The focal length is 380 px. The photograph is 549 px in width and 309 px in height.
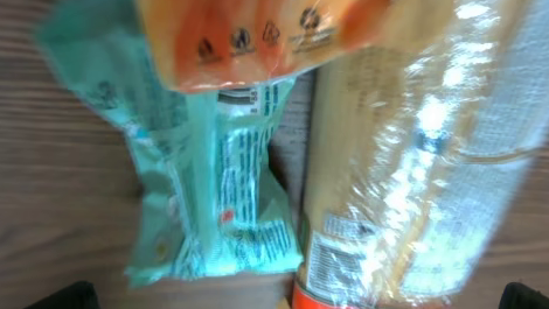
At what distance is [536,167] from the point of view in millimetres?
166

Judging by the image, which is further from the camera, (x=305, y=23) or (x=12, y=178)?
(x=12, y=178)

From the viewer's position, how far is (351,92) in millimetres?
119

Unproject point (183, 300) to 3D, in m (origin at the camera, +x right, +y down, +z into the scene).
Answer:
(-0.057, 0.092, 0.237)

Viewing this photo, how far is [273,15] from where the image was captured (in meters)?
0.087

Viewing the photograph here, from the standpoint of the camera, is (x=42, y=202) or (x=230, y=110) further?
(x=42, y=202)

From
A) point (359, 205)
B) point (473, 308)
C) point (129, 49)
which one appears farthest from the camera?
point (473, 308)

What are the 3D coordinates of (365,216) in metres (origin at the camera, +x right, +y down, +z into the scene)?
(0.035, 0.024, 0.145)

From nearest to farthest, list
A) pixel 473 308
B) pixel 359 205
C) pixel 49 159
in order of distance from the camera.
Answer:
pixel 359 205 → pixel 49 159 → pixel 473 308

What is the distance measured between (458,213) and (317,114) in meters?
0.064

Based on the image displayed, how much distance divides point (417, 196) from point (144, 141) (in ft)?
0.315

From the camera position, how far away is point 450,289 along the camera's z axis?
0.171m

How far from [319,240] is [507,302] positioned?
8.8 cm

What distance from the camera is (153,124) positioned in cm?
12.0

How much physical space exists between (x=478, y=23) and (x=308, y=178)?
8.8 centimetres

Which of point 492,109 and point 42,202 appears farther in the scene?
point 42,202

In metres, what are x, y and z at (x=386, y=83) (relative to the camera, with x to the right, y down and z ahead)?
(0.033, -0.021, 0.110)

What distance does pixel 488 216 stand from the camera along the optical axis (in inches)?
5.48

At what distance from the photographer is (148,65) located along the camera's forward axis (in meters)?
0.113

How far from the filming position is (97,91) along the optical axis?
0.382ft

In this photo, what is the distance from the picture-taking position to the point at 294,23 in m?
0.088

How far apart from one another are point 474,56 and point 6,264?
0.251 m

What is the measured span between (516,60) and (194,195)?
0.353 ft
